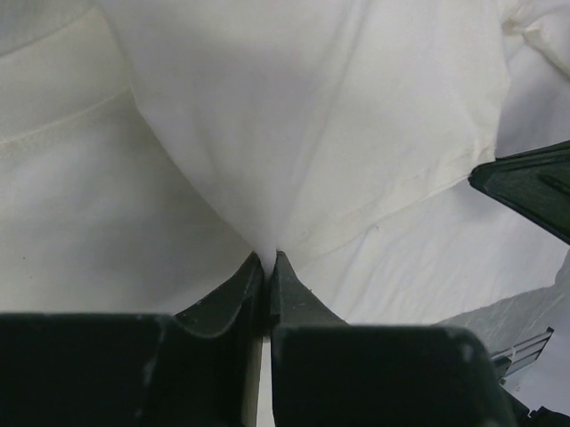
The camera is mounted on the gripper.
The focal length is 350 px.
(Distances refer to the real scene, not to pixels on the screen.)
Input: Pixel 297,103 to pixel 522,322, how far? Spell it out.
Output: five hundred forty-four millimetres
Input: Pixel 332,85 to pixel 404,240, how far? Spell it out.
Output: one hundred thirty millimetres
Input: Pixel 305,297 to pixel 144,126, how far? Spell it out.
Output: eighty-two millimetres
